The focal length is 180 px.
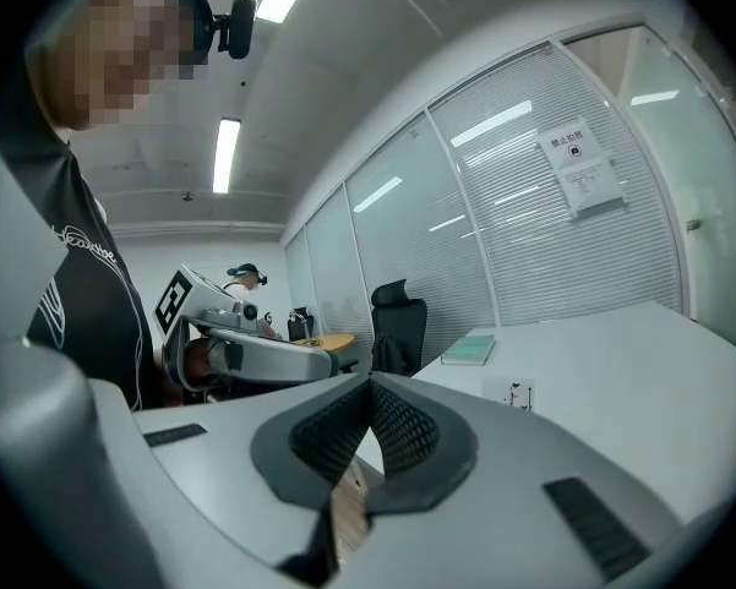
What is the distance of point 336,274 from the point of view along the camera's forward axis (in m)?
2.093

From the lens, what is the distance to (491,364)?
55.8 cm

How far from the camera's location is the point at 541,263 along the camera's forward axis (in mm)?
716

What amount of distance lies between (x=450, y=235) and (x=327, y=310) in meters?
1.734

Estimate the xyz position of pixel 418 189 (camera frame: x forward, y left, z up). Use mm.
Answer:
(1189, -361, 762)

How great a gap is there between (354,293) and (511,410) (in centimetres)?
183.4

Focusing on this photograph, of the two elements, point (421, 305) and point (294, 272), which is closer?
point (421, 305)

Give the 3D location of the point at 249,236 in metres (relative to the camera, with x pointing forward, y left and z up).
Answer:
(3.142, 2.310, 1.093)

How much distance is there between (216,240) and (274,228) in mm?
1150

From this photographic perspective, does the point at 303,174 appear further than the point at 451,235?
Yes

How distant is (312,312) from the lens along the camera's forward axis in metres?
2.697

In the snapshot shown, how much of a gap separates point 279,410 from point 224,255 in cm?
385.9

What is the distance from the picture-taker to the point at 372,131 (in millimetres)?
1370

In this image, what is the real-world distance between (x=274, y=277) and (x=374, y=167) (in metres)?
2.703

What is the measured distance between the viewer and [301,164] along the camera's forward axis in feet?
8.075

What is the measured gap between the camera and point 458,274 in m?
1.083

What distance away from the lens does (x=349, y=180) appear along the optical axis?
1.718 metres

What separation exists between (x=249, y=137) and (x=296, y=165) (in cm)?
93.0

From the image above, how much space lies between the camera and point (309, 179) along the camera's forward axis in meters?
2.322

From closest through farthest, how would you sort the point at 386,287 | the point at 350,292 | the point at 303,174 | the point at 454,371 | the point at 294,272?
the point at 454,371 < the point at 386,287 < the point at 350,292 < the point at 303,174 < the point at 294,272

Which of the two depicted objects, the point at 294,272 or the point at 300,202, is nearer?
the point at 300,202

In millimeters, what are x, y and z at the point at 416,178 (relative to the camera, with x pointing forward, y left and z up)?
(1175, -354, 848)

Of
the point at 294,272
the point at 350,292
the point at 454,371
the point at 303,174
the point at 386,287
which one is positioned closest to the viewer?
the point at 454,371
